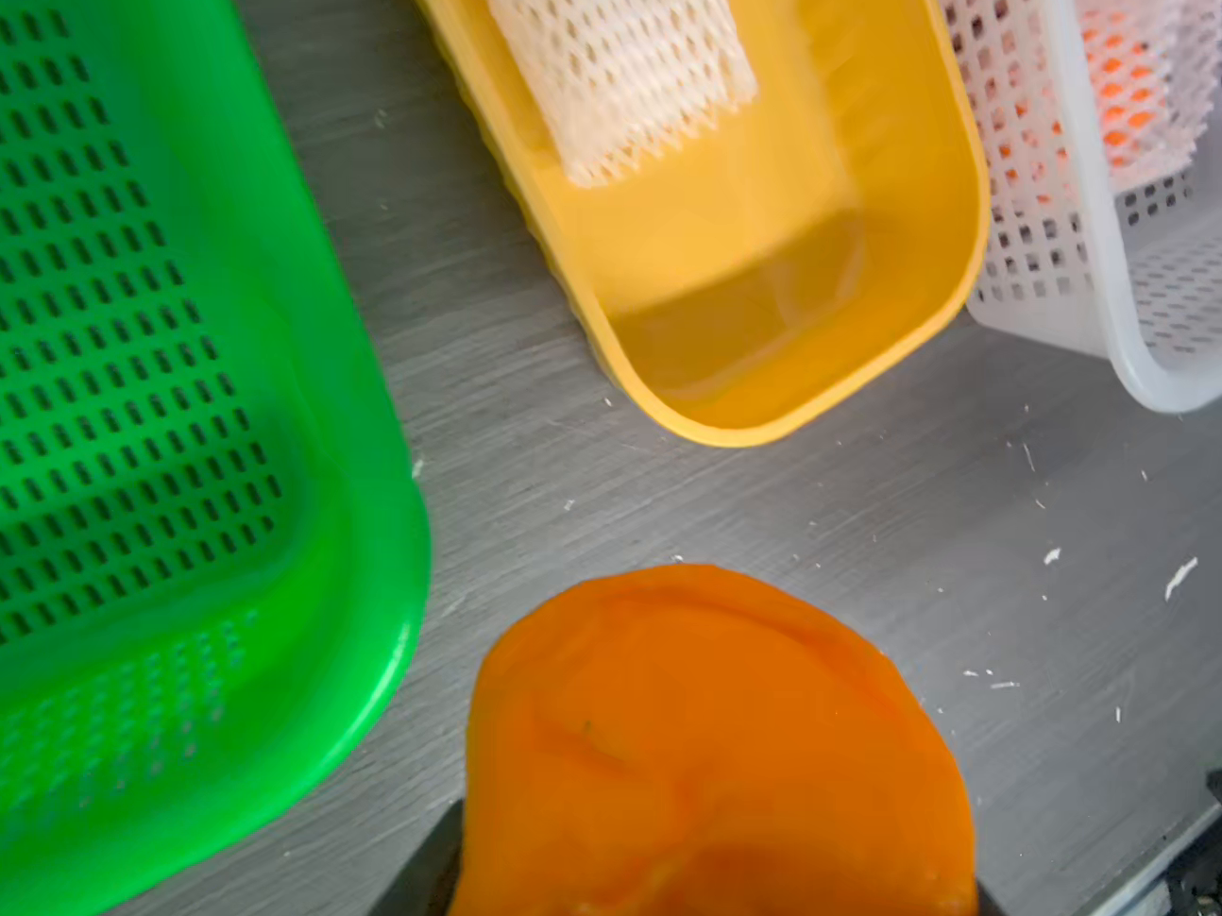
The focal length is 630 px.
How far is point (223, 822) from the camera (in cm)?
13.8
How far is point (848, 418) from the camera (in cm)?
29.9
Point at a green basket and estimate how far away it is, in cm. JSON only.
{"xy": [365, 611], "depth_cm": 14.9}
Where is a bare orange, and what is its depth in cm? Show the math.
Position in the image: (709, 797)
Edges: (467, 816), (972, 816)
Size in the image = 972 - 467 = 505 px
Actual size ~ 5.3 cm
Distance = focal length * actual size / size in the image = 630 * 5.3 / 505 = 6.6 cm
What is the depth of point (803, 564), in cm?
29.7
